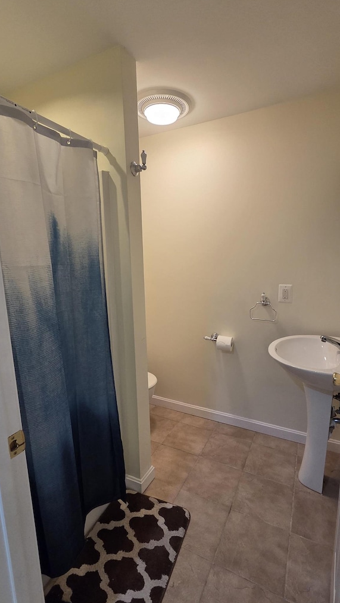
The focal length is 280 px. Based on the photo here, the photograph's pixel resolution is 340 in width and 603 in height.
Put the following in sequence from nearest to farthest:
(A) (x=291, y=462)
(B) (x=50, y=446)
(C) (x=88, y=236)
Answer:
1. (B) (x=50, y=446)
2. (C) (x=88, y=236)
3. (A) (x=291, y=462)

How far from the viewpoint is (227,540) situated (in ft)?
4.65

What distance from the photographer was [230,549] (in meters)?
1.37

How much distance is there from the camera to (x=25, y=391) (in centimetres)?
99

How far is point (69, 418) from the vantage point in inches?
47.1

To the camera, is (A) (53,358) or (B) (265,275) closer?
(A) (53,358)

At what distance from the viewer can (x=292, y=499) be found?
164 centimetres

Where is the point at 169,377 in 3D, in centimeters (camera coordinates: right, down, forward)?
(0, 69, 261)

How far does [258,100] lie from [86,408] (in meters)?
2.07

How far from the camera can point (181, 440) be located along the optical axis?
2.19 metres

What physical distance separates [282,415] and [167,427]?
915 millimetres

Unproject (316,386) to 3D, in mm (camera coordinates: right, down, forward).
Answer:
(794, 460, 1533)

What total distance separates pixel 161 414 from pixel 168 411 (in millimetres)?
80

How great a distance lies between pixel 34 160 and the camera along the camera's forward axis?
104 cm

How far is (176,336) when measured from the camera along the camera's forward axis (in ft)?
8.18

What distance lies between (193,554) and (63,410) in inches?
37.8

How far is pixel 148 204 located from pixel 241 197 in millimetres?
781

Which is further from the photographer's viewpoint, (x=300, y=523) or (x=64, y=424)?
(x=300, y=523)

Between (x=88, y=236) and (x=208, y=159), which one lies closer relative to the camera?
(x=88, y=236)

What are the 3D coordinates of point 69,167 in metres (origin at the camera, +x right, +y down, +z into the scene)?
(-0.44, -0.58, 1.25)

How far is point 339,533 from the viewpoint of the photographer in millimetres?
999

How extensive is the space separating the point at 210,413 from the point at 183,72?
2384 millimetres

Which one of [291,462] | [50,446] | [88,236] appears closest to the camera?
[50,446]
